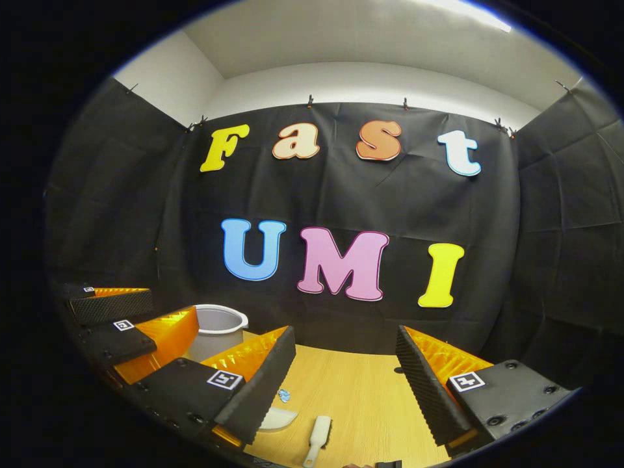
**Question:** distance camera the point at 201,190
In cm, please.
**Answer:** Maybe 118.2 centimeters.

**Question:** Report the depth value at the point at 468,275. In cm, please.
**Answer:** Maybe 72.0 centimeters.

**Question:** how far away is the point at 279,193 from the camera in this shot
In cm, please.
**Answer:** It's roughly 101.9 centimeters from the lens.

**Question:** what depth is the point at 244,303 at
In cm, please.
**Answer:** Approximately 99.5 centimeters.

**Question:** If you measured straight from the point at 302,242 to the point at 468,275 with a ruler, what would you get? In cm, please.
**Answer:** Approximately 78.6 centimeters.

**Question:** Of the point at 302,242 and the point at 348,376, is the latter farther from the camera? Return a boolean.
**Answer:** False

**Question:** What's the range from the camera to the point at 202,221? In cm, please.
**Answer:** I'd estimate 114.1 centimeters.

